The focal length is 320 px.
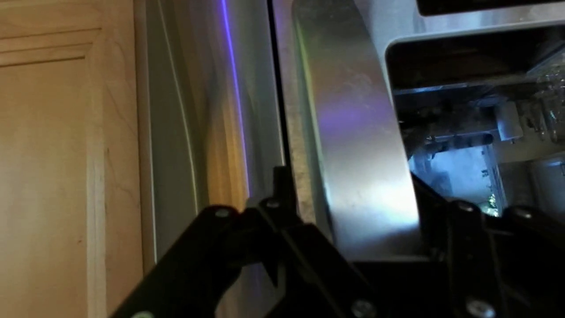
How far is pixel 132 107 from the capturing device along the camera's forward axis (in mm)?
266

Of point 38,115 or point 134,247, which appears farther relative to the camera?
point 38,115

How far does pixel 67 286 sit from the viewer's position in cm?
25.0

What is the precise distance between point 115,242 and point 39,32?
203mm

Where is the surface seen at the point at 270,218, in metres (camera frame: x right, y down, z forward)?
(-0.005, 0.021, 0.115)

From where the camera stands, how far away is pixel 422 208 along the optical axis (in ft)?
0.435

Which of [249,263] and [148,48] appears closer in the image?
[249,263]

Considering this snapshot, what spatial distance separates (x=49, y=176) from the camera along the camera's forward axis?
268mm

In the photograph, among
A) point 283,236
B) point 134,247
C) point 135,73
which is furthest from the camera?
point 135,73

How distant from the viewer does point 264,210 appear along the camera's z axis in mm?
121

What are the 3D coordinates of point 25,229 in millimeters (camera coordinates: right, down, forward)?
(-208, 56, 260)

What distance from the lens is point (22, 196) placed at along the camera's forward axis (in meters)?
0.266

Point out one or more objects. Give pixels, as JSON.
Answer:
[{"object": "handle", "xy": [362, 145]}, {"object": "door", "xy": [467, 110]}]

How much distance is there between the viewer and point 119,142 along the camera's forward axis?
26.2cm

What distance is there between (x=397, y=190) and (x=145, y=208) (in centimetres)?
19.5

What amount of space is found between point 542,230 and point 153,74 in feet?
0.848

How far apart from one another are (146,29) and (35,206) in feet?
0.563

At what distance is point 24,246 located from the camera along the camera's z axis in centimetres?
25.8
